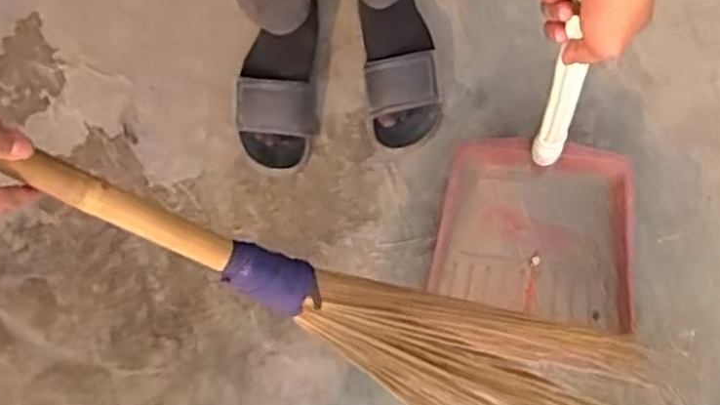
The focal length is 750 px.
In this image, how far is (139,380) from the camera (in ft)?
3.33

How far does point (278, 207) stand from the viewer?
3.425ft

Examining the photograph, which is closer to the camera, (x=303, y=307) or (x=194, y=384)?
(x=303, y=307)

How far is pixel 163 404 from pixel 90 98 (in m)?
0.44

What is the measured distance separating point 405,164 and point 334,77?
165 mm

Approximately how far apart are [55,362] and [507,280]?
608mm

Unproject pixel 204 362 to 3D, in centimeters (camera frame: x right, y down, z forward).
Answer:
(-19.7, 20.4, 100.4)

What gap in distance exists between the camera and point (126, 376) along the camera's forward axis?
1.01 metres

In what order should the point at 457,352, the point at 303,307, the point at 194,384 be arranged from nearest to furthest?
the point at 303,307, the point at 457,352, the point at 194,384

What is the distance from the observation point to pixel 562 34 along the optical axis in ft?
1.85

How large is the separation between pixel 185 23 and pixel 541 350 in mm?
681

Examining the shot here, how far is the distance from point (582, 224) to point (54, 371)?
0.73 metres

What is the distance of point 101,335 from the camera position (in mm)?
1045

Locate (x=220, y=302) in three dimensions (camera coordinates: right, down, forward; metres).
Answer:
(-0.183, 0.131, 1.037)

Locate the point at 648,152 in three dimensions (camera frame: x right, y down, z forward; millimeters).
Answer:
(406, -71, 1022)

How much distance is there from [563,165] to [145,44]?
2.043ft

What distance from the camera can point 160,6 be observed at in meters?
1.11

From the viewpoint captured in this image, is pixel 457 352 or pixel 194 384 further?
pixel 194 384

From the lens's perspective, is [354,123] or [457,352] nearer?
[457,352]

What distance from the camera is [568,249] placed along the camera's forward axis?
0.98m

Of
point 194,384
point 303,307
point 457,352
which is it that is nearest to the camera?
point 303,307

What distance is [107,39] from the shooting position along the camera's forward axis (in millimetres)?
1116

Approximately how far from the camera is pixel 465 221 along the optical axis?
0.99m
